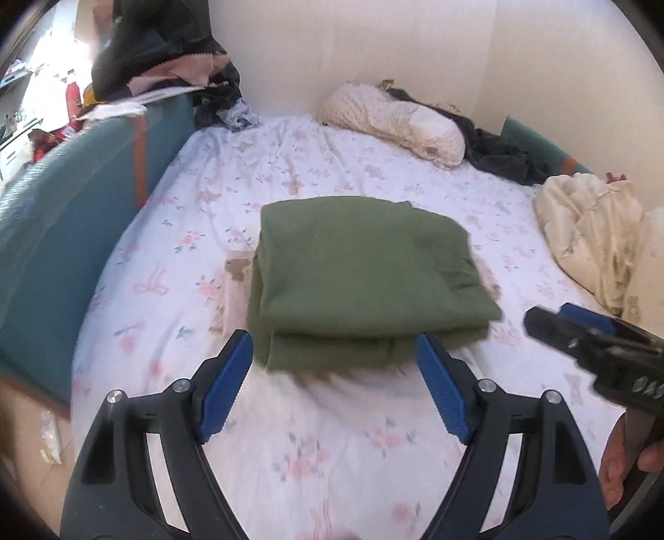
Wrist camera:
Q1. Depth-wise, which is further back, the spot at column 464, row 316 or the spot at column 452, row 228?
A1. the spot at column 452, row 228

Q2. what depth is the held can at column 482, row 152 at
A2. I don't see any held can in this image.

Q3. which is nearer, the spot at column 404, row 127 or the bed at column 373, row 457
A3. the bed at column 373, row 457

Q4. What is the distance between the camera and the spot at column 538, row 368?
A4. 25.5 cm

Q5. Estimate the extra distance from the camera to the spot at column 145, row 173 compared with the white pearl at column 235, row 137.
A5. I don't see any white pearl in this image.

